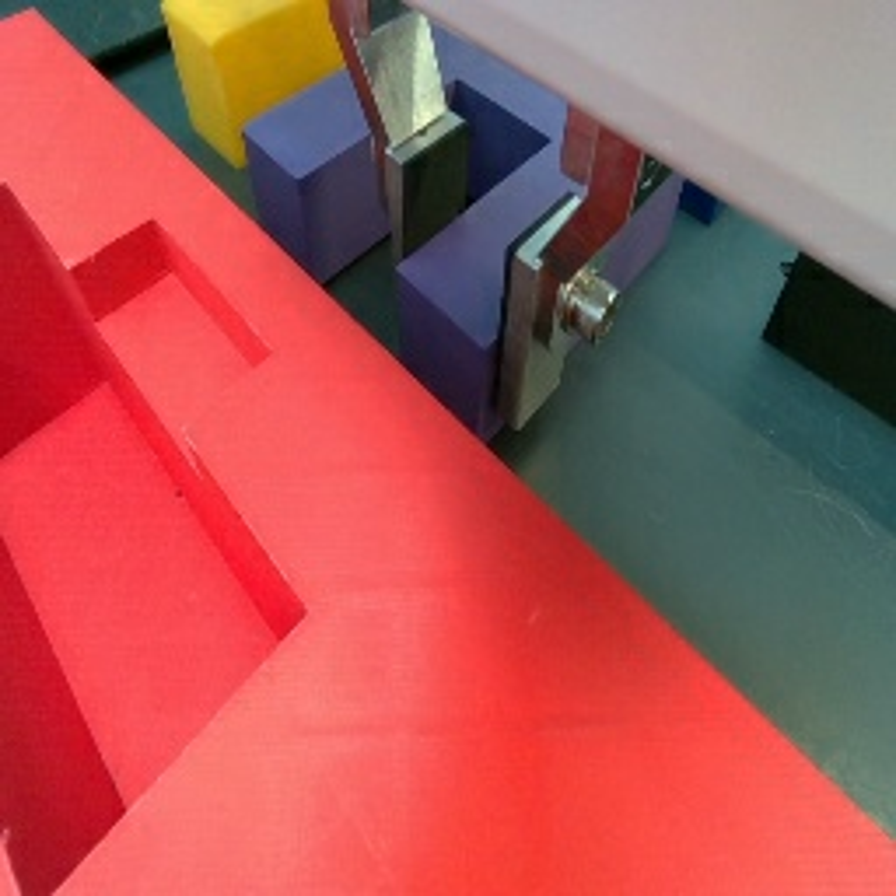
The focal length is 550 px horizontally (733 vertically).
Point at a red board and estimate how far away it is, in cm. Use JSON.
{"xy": [463, 698], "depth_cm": 6.3}
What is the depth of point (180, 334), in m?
0.105
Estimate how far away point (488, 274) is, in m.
0.140
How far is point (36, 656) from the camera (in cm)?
10.1
